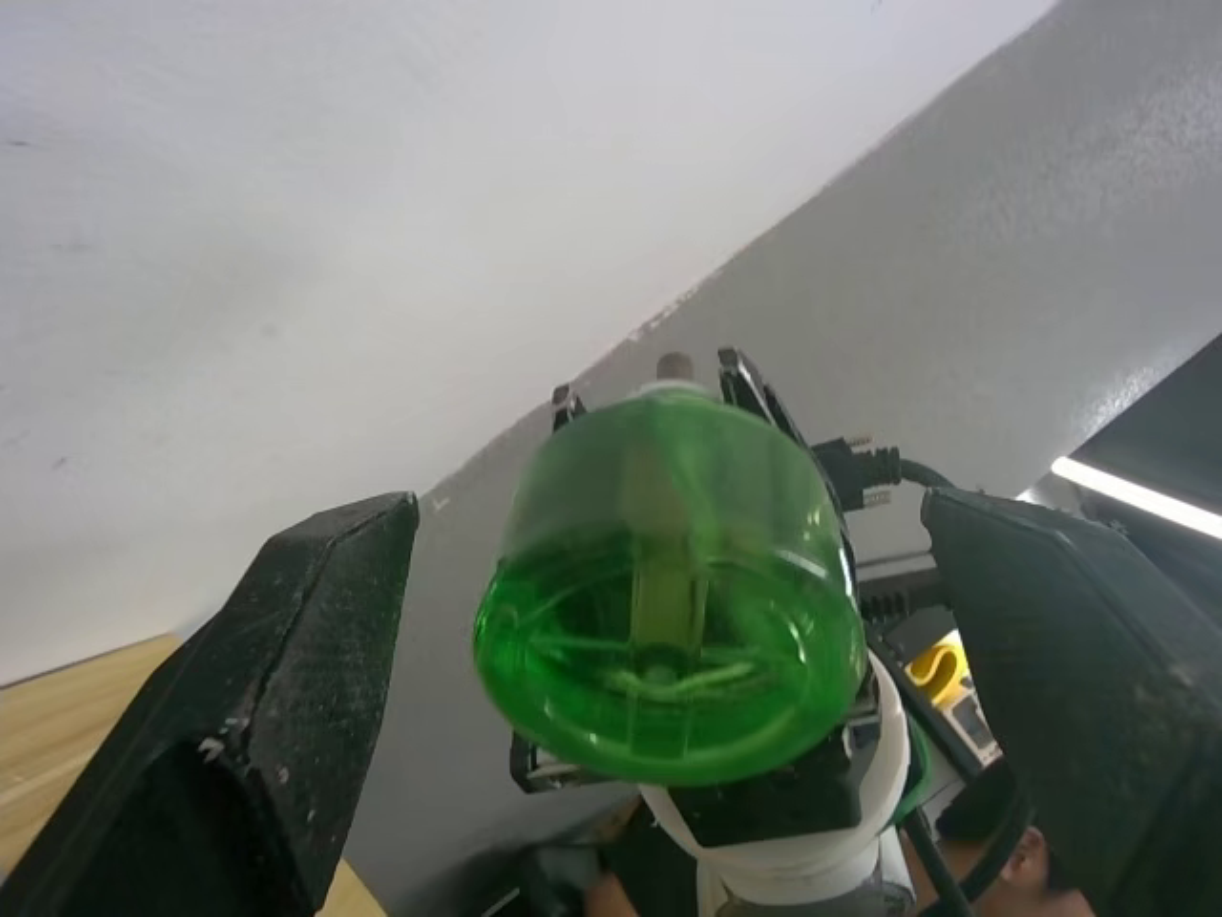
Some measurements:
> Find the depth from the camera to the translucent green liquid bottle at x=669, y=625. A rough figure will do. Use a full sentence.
From the viewpoint of this photo, the translucent green liquid bottle at x=669, y=625 is 9 centimetres away.
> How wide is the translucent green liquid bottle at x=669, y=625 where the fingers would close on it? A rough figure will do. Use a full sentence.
Side to side, the width of the translucent green liquid bottle at x=669, y=625 is about 5 centimetres.
